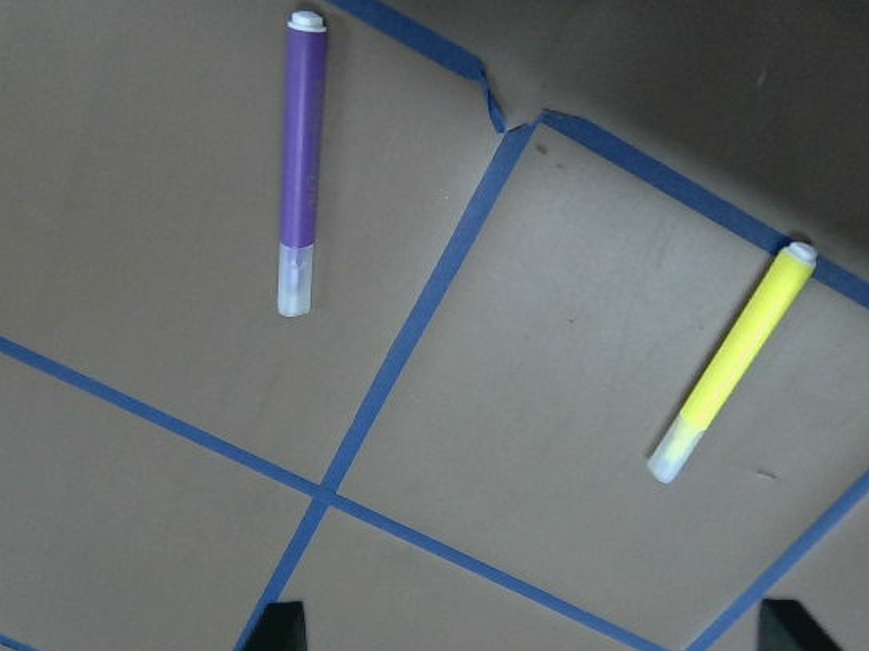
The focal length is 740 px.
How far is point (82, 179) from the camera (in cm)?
30.4
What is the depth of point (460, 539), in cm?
38.7
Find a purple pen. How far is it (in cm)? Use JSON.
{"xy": [308, 35], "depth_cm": 26.7}
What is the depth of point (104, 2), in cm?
26.9
